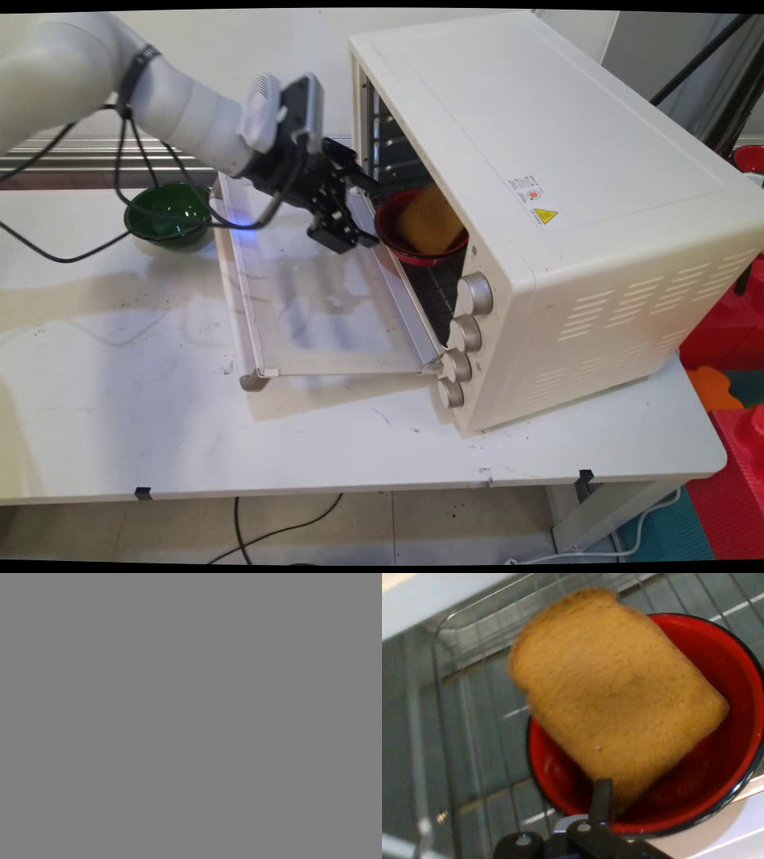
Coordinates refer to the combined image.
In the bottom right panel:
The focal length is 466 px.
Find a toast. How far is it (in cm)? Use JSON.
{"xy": [615, 690], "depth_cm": 30.6}
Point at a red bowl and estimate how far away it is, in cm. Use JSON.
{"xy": [734, 710], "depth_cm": 30.8}
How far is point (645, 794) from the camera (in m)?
0.313
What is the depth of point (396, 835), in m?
0.298
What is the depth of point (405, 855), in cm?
29.9
